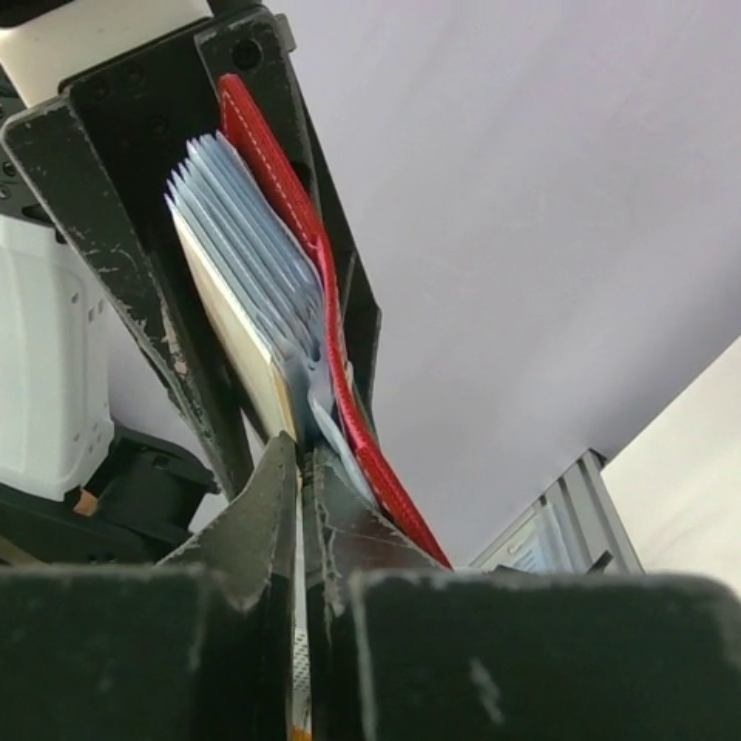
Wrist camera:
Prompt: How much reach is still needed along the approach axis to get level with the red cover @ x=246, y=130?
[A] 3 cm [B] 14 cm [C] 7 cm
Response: C

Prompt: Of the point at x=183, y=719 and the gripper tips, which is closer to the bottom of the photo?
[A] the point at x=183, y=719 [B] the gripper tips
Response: A

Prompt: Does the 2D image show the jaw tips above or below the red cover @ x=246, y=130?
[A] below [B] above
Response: A

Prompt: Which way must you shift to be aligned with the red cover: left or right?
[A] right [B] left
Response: B

